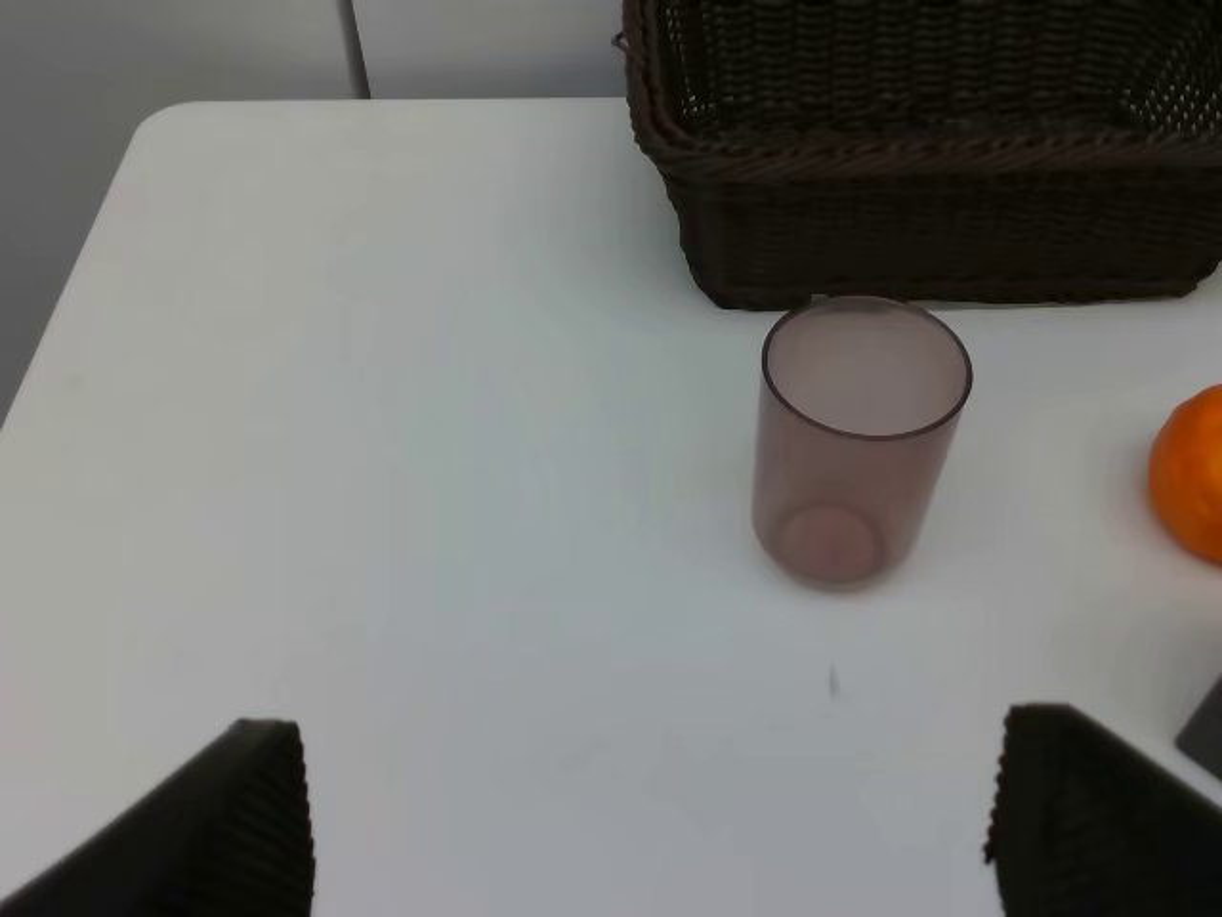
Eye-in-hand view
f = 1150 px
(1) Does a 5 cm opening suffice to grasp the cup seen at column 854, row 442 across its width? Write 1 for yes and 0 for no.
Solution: 0
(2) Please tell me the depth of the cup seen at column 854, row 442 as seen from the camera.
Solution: Roughly 364 mm.
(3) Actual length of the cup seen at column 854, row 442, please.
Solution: Roughly 106 mm.
